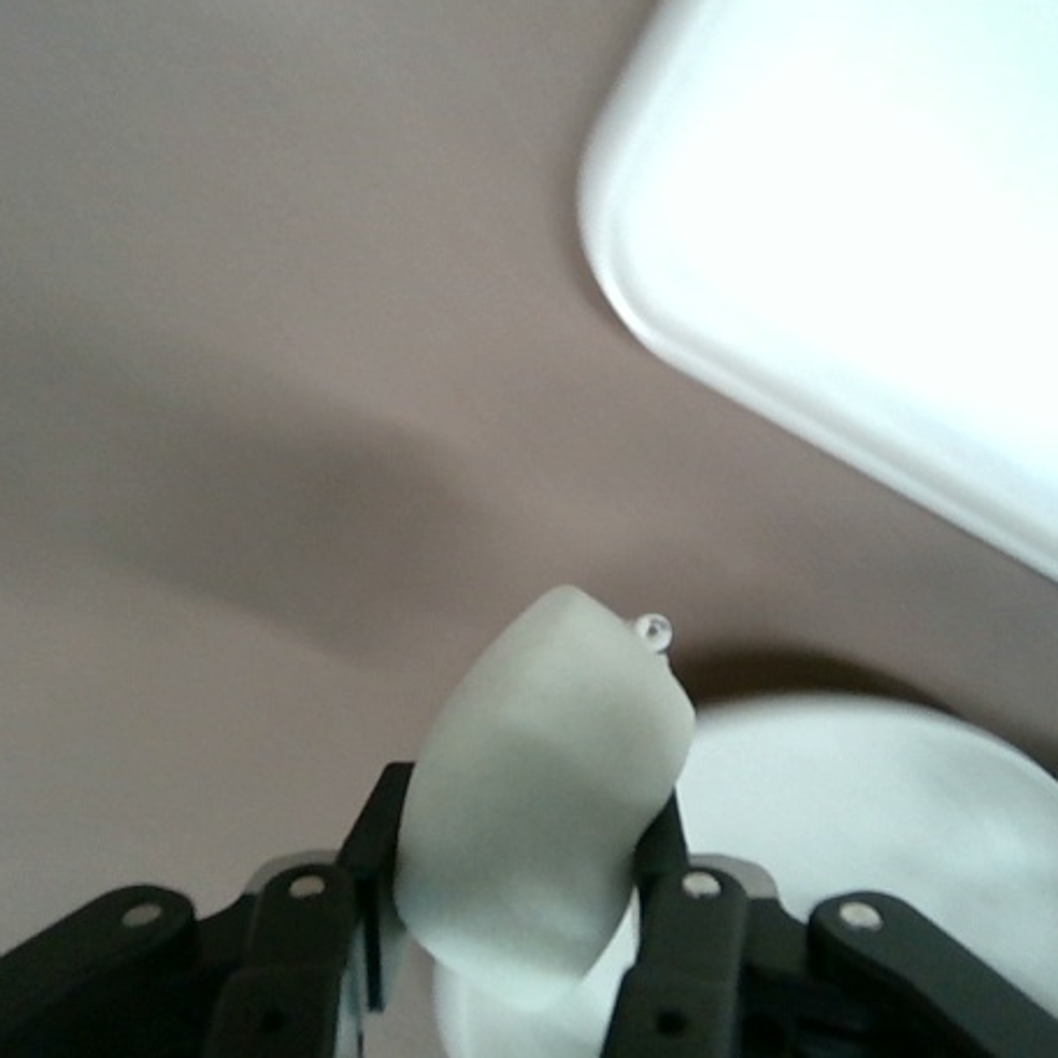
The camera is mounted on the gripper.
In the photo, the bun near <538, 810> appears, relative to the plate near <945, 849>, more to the left.
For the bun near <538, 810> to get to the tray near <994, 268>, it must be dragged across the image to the right.
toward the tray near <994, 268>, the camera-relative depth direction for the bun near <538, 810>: farther
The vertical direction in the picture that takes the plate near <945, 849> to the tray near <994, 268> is up.
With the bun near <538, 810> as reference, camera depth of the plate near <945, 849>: farther.
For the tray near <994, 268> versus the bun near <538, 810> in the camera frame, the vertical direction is up.
